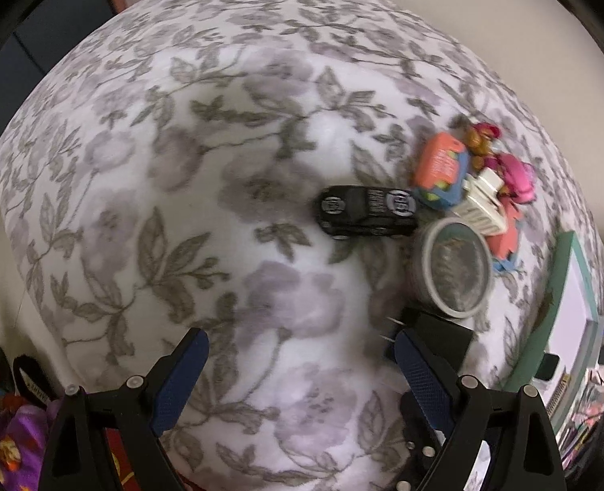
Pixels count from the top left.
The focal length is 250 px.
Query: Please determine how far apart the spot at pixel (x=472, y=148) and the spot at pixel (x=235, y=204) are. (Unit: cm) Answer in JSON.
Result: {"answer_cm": 22.2}
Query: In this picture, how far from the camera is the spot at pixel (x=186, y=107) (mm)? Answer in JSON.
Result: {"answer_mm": 172}
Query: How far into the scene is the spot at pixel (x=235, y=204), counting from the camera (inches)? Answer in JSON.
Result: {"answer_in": 6.3}
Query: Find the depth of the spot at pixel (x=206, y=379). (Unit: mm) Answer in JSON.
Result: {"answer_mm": 136}
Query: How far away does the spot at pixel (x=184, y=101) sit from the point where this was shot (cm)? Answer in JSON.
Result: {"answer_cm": 17.3}
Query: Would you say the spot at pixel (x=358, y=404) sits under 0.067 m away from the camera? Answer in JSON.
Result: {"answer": false}
